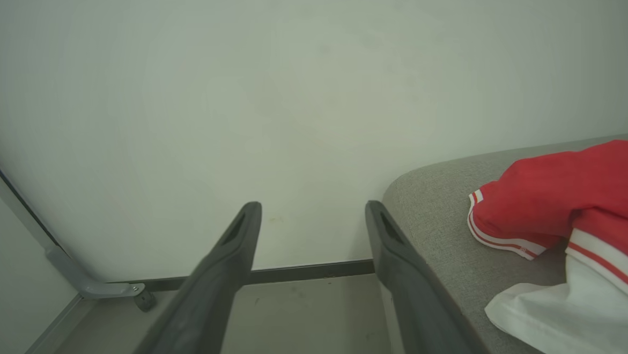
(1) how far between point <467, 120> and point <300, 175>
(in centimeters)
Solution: Close to 34.6 cm.
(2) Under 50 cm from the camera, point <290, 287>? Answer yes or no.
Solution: No
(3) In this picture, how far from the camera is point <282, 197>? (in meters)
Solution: About 0.607 m from the camera.
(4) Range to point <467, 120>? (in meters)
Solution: Roughly 0.480 m.
